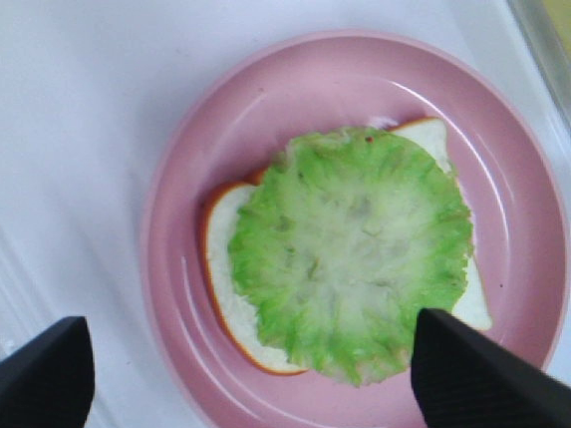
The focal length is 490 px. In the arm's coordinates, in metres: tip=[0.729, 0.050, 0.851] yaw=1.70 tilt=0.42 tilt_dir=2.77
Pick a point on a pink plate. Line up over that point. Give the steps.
Pink plate: pixel (306, 424)
Going straight down, the gripper lands at: (193, 285)
Gap right in the picture: about 0.057 m
Gap up in the picture: about -0.069 m
Picture right, in the arm's axes = (cos(yaw), sin(yaw)) = (cos(1.70), sin(1.70)) = (-0.129, 0.992)
Picture up, in the arm's axes = (-sin(yaw), cos(yaw)) = (-0.992, -0.129)
Move = gap right * picture right + gap up * picture up = 0.057 * (-0.129, 0.992) + (-0.069) * (-0.992, -0.129) = (0.061, 0.065) m
New position = tip + move = (0.729, 0.050) + (0.061, 0.065) = (0.790, 0.115) m
Length of the move = sqrt(0.061^2 + 0.065^2) = 0.089 m
Lined up before the move (within 0.02 m)? 0.089 >= 0.02, so no
